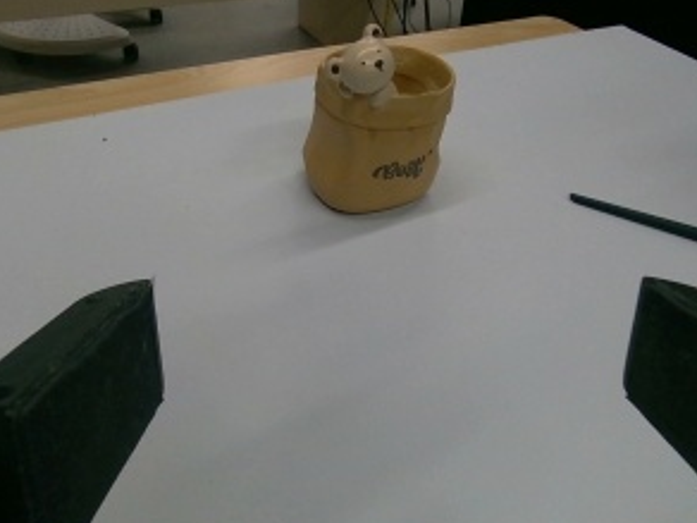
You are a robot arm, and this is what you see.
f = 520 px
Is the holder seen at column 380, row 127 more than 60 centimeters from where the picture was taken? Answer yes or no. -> no
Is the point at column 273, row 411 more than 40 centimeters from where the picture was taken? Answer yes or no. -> no
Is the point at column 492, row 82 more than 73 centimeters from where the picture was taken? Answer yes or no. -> no
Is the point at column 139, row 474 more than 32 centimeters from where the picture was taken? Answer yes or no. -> no
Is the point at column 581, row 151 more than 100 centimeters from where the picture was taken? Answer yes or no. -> no
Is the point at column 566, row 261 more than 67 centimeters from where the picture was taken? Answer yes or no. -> no
